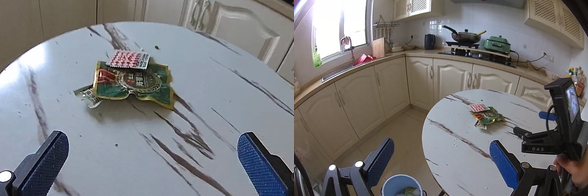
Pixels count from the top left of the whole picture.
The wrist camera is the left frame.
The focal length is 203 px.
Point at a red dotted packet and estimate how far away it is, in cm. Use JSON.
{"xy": [128, 60], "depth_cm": 31.7}
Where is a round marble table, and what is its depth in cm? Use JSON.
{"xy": [121, 192], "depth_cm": 17.5}
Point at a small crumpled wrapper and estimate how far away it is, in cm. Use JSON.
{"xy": [87, 96], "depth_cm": 24.9}
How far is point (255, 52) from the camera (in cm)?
71.8
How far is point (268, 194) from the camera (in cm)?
6.9
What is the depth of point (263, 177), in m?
0.076
